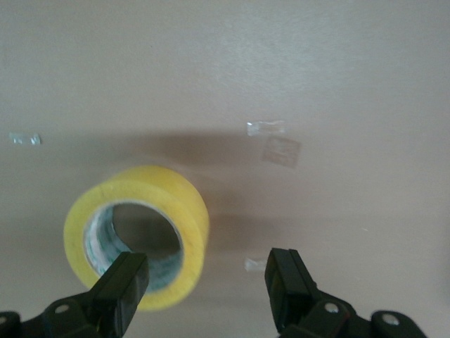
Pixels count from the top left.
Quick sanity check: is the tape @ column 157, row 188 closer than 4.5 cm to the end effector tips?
No.
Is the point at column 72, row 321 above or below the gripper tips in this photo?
Below.
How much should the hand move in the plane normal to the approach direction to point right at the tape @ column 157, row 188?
3.8 cm left; 4.3 cm up.
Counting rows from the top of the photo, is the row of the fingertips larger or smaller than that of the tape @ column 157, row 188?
Larger.
